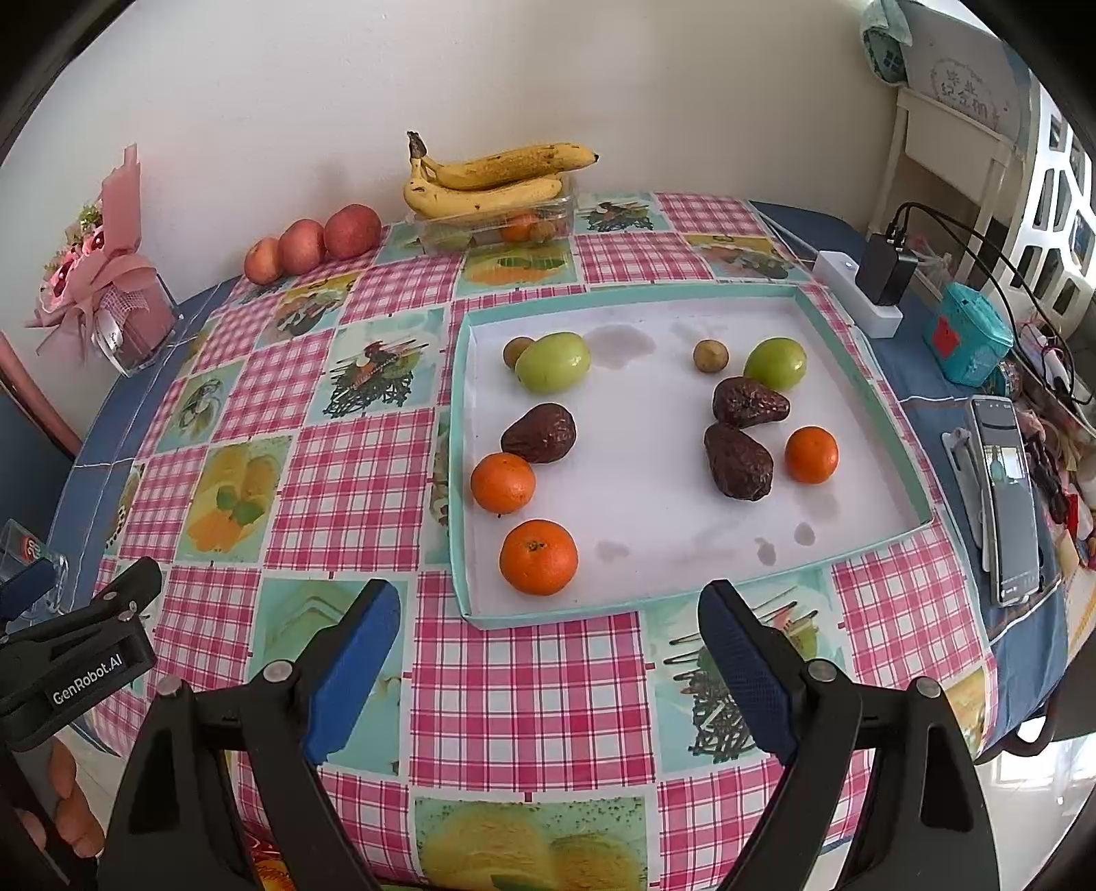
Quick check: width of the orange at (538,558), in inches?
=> 1.5 in
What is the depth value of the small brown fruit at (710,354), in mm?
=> 271 mm
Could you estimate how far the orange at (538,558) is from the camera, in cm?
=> 19.6 cm
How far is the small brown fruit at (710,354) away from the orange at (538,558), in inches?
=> 7.3 in
